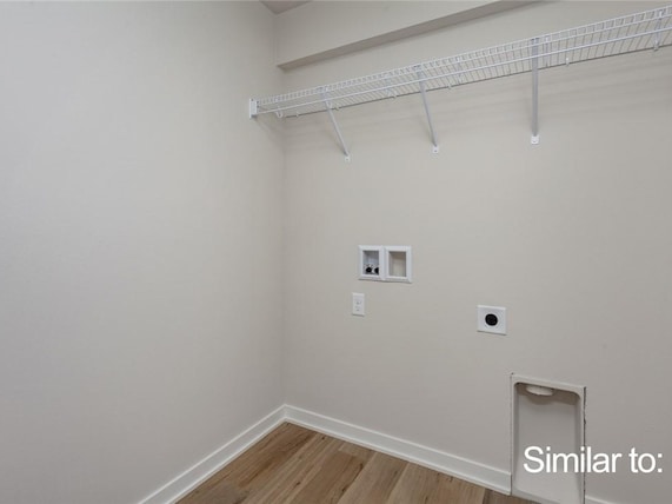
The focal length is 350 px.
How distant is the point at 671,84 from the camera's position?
1370 millimetres

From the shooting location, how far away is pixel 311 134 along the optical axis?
6.98ft

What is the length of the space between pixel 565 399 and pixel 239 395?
1.59m

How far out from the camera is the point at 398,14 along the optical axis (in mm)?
1764

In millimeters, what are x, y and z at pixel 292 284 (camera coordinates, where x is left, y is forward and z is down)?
(278, 2215, 205)

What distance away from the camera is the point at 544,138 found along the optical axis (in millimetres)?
1556

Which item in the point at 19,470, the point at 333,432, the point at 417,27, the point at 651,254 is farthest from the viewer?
the point at 333,432

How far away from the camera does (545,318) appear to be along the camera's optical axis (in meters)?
1.58

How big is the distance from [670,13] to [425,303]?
1.38 meters

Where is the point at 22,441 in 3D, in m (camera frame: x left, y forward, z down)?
(1.00, 1.09, 0.60)

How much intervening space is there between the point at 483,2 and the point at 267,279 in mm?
1748

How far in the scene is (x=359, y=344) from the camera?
2000 millimetres

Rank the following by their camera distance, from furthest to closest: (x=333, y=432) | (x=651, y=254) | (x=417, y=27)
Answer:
(x=333, y=432) > (x=417, y=27) > (x=651, y=254)

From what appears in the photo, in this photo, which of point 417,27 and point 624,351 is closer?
point 624,351

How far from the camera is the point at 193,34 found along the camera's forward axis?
162 centimetres

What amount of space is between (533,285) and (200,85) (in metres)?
1.80

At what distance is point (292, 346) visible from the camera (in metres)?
2.23

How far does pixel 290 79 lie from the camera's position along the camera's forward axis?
7.23 feet

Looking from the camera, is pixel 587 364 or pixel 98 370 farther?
pixel 587 364

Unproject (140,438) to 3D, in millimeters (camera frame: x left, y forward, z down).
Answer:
(811, 1428, 774)

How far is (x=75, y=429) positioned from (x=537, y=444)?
1922mm

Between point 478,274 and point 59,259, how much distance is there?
1.70 meters
